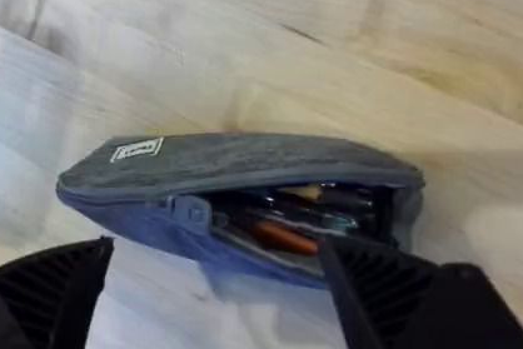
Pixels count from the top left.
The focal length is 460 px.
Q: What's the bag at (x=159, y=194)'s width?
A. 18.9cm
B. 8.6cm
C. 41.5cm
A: B. 8.6cm
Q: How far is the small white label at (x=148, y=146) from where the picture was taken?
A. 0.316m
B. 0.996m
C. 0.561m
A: A. 0.316m
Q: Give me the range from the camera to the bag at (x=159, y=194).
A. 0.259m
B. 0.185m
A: A. 0.259m
